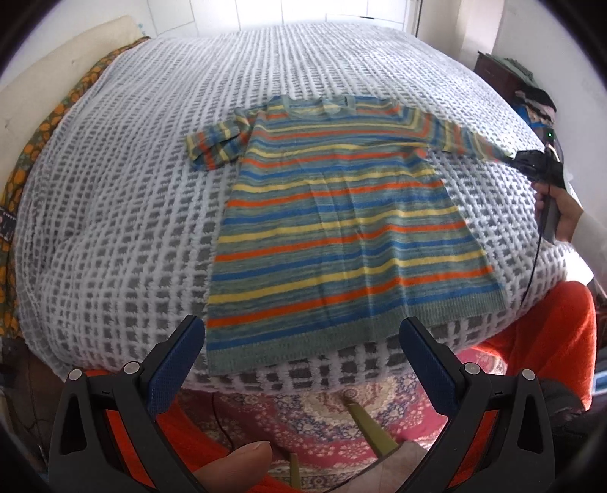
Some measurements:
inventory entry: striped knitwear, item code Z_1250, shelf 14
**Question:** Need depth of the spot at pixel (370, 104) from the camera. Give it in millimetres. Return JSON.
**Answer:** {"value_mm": 426}

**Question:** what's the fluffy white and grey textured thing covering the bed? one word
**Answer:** blanket

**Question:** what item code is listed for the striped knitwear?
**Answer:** the item code listed is Z_1250.

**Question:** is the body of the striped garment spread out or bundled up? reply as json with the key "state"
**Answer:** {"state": "spread out"}

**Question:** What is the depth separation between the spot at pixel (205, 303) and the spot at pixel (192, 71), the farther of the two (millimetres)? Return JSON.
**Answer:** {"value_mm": 370}

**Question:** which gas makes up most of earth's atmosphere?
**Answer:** nitrogen

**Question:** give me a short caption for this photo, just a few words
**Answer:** striped sweater on a bed

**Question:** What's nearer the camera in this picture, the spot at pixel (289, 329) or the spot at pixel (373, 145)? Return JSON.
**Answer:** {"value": "spot at pixel (289, 329)"}

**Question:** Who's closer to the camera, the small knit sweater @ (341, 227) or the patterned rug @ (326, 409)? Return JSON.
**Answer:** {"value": "small knit sweater"}

